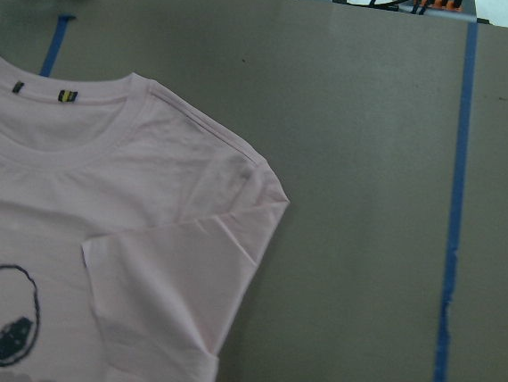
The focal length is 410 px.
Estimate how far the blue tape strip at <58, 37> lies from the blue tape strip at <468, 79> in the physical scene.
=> Close to 15.8 inches.
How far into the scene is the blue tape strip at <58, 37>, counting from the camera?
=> Somewhere near 16.0 inches.
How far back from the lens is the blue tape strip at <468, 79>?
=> It's 15.5 inches away.
